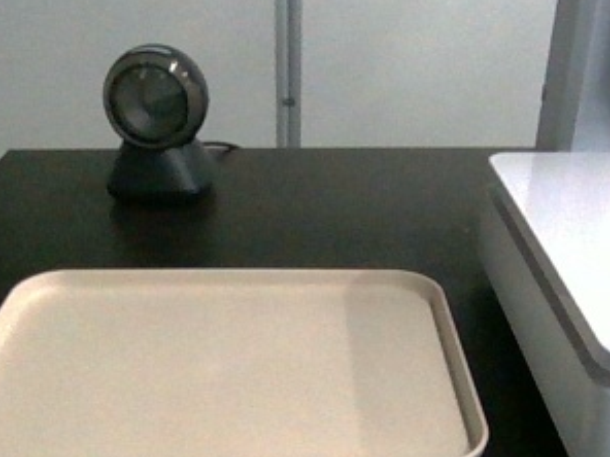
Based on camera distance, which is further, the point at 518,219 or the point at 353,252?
the point at 353,252

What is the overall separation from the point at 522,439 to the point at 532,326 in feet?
0.218

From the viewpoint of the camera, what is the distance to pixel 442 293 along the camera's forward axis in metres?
0.568

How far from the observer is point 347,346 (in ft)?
1.721

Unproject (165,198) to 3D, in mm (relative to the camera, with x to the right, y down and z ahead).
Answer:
(-124, -25, 750)

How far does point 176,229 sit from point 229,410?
26.9cm

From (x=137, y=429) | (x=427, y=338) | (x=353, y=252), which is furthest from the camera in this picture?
(x=353, y=252)

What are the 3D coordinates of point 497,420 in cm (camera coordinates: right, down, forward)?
(10.8, 10.8, 45.6)

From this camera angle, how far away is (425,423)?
1.480ft

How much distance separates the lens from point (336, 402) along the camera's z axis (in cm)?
46.9

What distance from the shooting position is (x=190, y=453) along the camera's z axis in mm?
427

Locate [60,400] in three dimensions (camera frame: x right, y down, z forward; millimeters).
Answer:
(-142, 100, 471)

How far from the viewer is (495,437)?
442 mm

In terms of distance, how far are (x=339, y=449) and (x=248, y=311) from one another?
6.33 inches

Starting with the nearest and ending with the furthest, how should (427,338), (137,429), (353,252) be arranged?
1. (137,429)
2. (427,338)
3. (353,252)

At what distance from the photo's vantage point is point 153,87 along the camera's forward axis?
2.412ft

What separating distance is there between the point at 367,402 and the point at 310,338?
80 mm

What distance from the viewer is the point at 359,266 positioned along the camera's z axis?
638mm

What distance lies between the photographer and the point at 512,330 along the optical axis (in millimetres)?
512

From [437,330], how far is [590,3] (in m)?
0.291

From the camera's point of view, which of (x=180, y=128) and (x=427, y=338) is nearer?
(x=427, y=338)

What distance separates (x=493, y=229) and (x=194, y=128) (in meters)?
0.301

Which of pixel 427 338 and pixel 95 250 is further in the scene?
pixel 95 250
